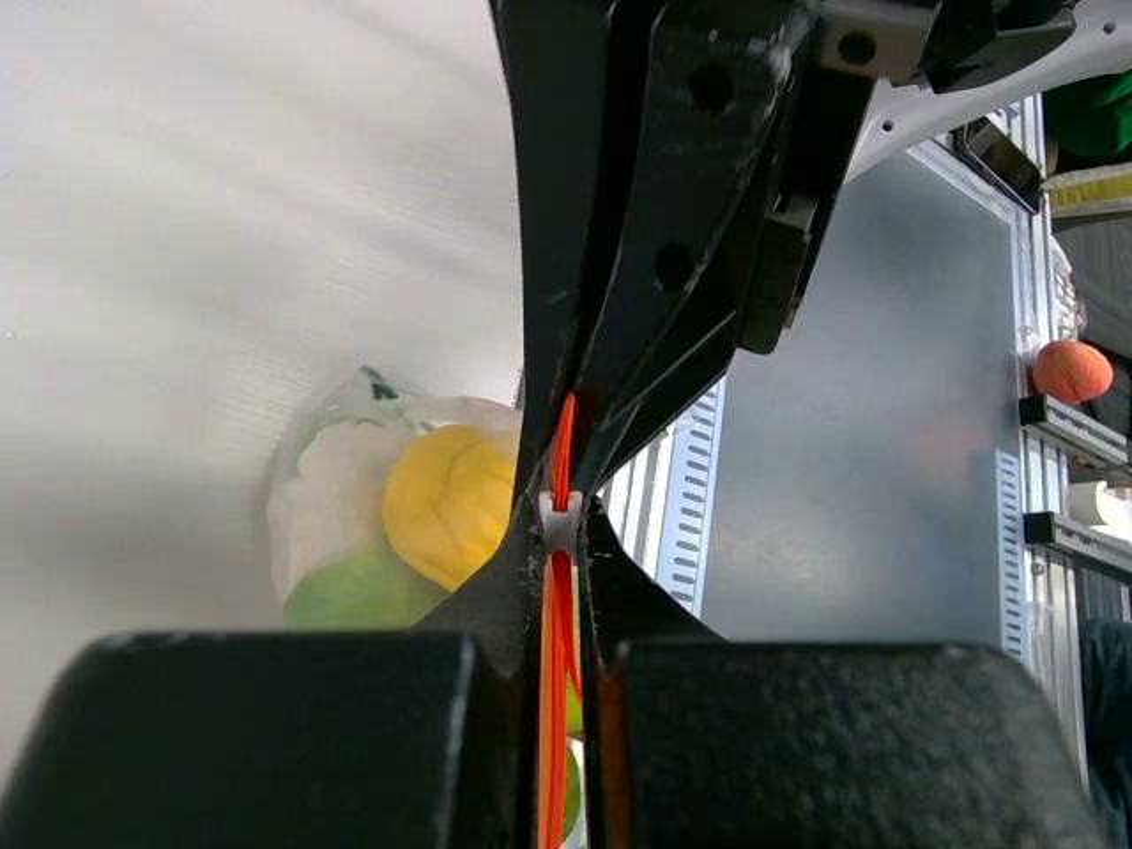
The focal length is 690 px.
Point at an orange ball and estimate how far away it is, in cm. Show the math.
Position in the image: (1070, 370)
Edges: (1061, 401), (1085, 344)
Size in the image = √((1085 − 1061)² + (401 − 344)²) = 62 px
Real size ≈ 6.1 cm
Depth = focal length × real size ÷ size in the image = 690 × 6.1 ÷ 62 = 67.9 cm
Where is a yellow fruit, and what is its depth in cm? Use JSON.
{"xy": [446, 504], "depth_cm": 17.4}
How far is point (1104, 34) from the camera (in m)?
0.34
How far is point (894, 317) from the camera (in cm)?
63.2
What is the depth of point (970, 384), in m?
0.67
